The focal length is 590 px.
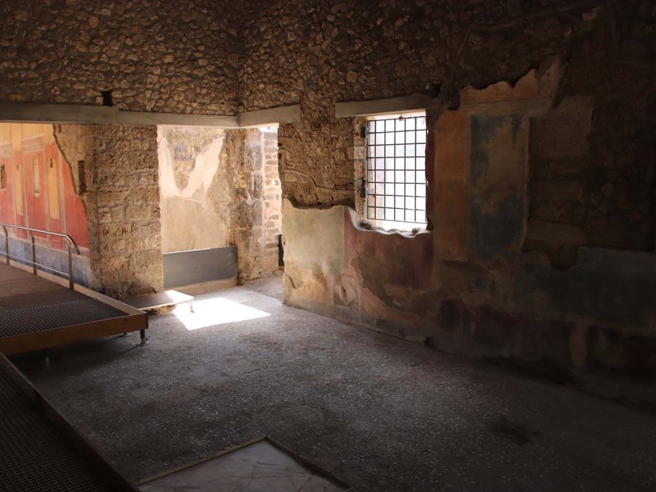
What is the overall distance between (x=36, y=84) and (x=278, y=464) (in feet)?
16.2

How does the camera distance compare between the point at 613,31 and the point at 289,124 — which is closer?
the point at 613,31

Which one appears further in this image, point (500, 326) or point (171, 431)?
point (500, 326)

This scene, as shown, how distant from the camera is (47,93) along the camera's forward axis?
20.9 feet

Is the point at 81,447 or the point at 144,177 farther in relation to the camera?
the point at 144,177

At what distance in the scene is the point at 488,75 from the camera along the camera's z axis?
492cm

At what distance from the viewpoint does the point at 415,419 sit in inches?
161

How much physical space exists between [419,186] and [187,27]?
3.44 metres

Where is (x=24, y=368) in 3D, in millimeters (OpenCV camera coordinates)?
(-2650, 1071, 5225)

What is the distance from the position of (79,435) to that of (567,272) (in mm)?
3537

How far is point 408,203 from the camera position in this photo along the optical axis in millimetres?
6239

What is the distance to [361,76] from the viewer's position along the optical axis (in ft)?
19.8

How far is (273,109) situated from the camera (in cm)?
722

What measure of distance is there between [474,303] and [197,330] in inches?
117

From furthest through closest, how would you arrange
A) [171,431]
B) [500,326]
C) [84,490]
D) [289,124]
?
[289,124] → [500,326] → [171,431] → [84,490]

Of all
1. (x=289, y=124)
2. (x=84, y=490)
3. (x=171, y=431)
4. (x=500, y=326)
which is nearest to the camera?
(x=84, y=490)

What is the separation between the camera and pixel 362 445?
147 inches

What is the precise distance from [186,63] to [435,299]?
13.9ft

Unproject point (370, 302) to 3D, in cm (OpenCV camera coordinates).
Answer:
(45, 60, 624)

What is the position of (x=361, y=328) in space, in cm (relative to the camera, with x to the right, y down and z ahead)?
(36, 89, 633)

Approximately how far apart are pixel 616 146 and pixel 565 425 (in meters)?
2.00

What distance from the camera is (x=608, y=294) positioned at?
430 cm

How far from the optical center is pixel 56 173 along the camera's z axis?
27.0ft
